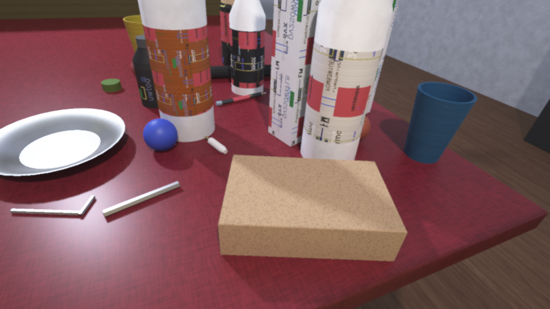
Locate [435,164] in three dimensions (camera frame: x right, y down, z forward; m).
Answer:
(0.221, 0.014, 0.400)

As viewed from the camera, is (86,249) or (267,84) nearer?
(86,249)

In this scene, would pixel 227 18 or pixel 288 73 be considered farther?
pixel 227 18

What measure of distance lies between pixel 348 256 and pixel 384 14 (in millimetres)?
231

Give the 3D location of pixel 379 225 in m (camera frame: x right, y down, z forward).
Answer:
(0.089, 0.061, 0.248)

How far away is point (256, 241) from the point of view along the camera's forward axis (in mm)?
253

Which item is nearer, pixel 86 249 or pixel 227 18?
pixel 86 249

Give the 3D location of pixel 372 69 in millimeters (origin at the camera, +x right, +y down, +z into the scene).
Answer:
(104, -91, 311)

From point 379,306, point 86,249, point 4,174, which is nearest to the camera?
point 86,249

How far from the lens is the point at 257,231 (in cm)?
24.6

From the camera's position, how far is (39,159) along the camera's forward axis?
35.8 cm

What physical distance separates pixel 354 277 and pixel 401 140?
0.27 meters

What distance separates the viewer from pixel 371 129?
0.47 m

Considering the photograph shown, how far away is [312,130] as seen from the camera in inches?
14.24

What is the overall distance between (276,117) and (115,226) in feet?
0.79

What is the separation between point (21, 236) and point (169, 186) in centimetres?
13.5

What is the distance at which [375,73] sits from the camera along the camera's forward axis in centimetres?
32.2

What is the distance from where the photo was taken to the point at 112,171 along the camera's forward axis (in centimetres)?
35.2

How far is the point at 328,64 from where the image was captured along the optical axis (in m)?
0.31

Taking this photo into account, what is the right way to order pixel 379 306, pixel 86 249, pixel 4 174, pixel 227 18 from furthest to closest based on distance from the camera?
pixel 379 306 > pixel 227 18 > pixel 4 174 > pixel 86 249

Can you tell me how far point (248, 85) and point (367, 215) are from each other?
1.189ft

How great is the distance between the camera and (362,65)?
302 mm
